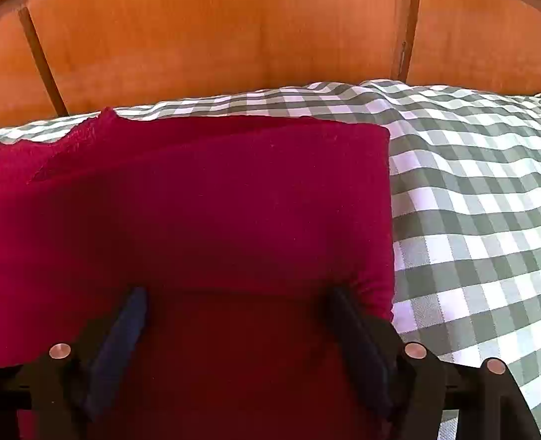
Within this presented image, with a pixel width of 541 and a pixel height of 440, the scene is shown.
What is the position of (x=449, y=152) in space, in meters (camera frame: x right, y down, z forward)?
(0.123, -0.045, 0.183)

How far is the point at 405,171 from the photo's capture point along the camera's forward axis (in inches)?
6.50

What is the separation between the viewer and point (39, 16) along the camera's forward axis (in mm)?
192

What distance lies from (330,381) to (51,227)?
0.417ft

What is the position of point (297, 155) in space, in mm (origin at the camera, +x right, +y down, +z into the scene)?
(11, -26, 121)

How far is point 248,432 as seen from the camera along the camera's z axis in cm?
7.7

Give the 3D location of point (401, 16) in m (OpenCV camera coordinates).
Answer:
(0.139, -0.202, 0.242)

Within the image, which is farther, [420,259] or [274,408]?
[420,259]

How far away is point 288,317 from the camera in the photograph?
0.335 feet

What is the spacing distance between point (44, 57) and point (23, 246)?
0.842ft

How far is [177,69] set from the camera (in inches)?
10.73

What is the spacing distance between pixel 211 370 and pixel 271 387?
2.0cm

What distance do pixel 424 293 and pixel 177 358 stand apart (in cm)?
10.4

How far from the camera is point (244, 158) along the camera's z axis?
0.12 m

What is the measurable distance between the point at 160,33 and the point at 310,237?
0.829 ft

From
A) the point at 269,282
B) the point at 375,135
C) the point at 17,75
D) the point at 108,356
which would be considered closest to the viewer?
the point at 108,356

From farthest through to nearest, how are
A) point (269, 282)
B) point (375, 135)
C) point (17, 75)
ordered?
point (17, 75) > point (375, 135) > point (269, 282)

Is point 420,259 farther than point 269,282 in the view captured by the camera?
Yes

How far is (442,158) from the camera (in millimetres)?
177

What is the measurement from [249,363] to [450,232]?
11.8 centimetres

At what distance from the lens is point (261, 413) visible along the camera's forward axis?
0.08 metres

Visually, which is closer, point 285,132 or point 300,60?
point 285,132

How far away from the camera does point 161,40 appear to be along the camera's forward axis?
24.6 centimetres
